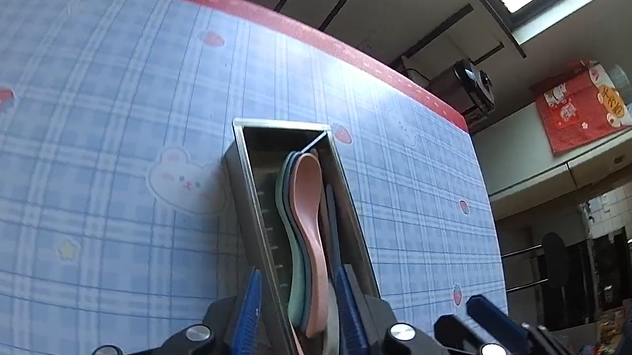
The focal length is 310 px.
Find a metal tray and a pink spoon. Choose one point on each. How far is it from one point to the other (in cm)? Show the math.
Metal tray: at (261, 147), depth ≈ 24.7 cm
Pink spoon: at (307, 177), depth ≈ 22.9 cm
Gap in the image plane ≈ 4.5 cm
Depth gap = 24.7 - 22.9 = 1.8 cm
Distance = sqrt(gap in the image plane^2 + depth gap^2) = sqrt(4.5^2 + 1.8^2) = 4.8 cm
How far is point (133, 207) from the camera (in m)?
0.191
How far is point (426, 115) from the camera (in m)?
0.475
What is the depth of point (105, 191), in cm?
18.2
